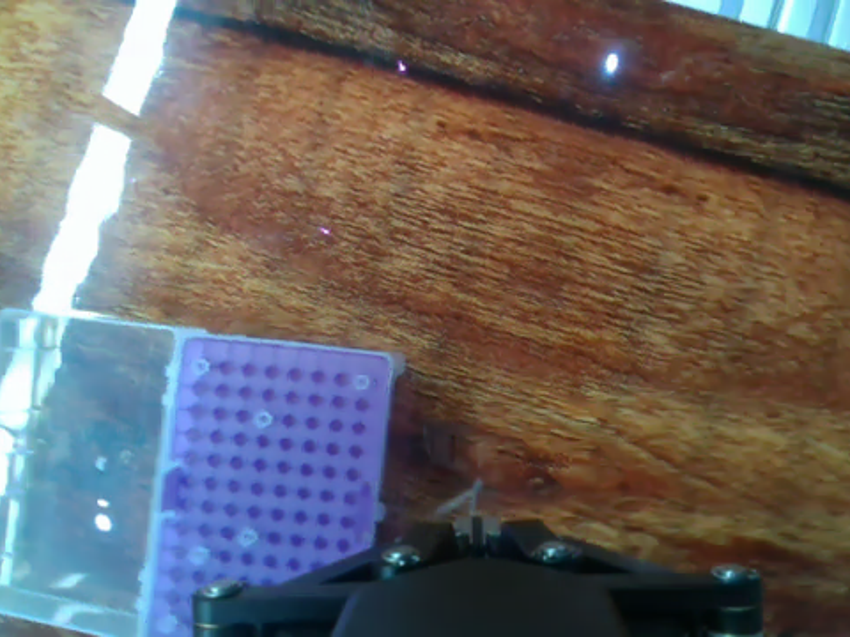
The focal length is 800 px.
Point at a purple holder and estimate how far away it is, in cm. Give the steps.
Pixel: (277, 445)
Edge pixels: (163, 482), (379, 506)
Apparent size = sqrt((379 - 163)^2 + (506 - 482)^2) = 217 px
True size: about 8.3 cm
Distance from the camera = focal length * true size / apparent size = 800 * 8.3 / 217 = 30.6 cm
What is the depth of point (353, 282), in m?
0.353
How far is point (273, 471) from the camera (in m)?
0.305
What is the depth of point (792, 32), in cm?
35.0
